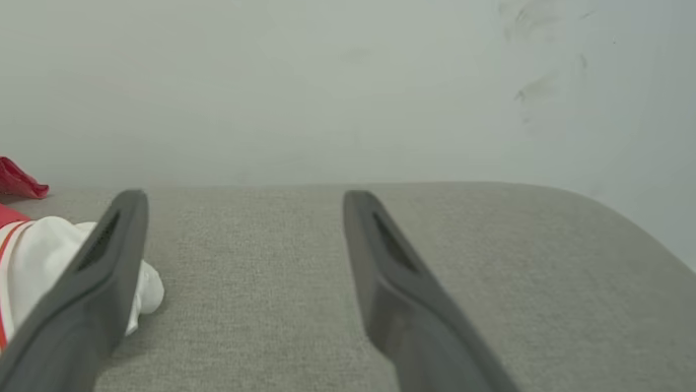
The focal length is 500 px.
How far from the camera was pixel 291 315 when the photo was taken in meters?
0.292

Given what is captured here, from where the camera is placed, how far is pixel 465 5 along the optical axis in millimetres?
572

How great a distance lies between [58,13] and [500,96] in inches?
20.63

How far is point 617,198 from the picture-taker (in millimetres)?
741

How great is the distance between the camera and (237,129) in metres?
0.594

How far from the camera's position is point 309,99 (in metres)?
0.592

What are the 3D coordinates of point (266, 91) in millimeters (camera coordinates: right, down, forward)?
(-96, -124, 577)

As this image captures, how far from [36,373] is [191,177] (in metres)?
0.578

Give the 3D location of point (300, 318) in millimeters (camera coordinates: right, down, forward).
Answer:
(-28, 71, 292)

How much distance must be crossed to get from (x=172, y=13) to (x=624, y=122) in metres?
0.562

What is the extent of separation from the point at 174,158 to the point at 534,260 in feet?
1.375

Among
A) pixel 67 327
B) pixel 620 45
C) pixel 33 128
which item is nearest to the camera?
pixel 67 327

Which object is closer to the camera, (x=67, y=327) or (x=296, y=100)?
(x=67, y=327)

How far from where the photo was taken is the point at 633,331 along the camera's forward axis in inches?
12.85

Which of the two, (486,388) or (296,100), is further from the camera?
(296,100)

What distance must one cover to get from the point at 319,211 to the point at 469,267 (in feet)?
0.388

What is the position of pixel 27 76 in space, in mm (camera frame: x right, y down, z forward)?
(-373, -141, 512)

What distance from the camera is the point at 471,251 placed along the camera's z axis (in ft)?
1.238

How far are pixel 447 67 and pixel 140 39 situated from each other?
1.169ft

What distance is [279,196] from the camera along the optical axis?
0.428 m

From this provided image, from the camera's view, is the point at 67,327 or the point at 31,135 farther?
the point at 31,135

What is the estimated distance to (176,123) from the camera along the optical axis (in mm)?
574

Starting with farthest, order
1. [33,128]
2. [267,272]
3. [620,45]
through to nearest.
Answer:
[620,45]
[33,128]
[267,272]
